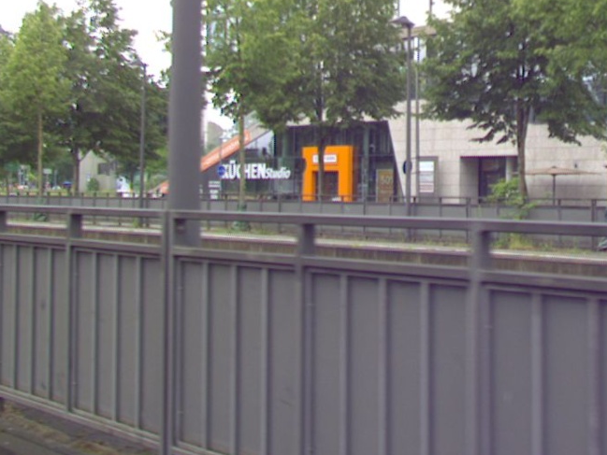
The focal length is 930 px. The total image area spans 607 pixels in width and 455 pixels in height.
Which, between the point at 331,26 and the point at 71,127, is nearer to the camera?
the point at 331,26

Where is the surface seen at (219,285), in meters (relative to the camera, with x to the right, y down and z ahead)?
(-1.12, 0.77, 13.19)

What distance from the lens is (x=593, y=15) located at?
14519mm

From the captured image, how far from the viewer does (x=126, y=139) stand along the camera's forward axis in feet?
168

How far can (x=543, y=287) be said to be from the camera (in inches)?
505

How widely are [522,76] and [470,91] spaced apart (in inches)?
70.3

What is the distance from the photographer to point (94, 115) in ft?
163

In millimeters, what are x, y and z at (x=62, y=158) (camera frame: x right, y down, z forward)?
(-14984, -4282, 60884)

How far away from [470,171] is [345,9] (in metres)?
18.2

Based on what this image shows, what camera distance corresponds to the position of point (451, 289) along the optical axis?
12.8 meters

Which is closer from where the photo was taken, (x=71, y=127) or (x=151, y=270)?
(x=151, y=270)

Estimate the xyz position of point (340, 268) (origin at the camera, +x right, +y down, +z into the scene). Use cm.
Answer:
(66, 68, 1597)

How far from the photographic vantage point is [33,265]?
56.0 ft

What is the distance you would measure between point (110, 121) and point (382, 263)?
43868 mm

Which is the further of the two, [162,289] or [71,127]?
[71,127]

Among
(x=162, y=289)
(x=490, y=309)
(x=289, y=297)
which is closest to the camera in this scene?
(x=490, y=309)

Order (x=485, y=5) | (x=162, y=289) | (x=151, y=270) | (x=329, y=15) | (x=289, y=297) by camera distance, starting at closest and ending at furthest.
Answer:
(x=289, y=297) → (x=162, y=289) → (x=151, y=270) → (x=485, y=5) → (x=329, y=15)

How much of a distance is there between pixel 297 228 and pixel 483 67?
12.2 m

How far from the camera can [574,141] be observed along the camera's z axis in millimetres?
29726

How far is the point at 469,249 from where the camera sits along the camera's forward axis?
15.2 metres

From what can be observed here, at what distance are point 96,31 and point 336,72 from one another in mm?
23525

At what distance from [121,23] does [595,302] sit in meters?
45.3

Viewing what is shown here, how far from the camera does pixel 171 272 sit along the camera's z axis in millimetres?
15334
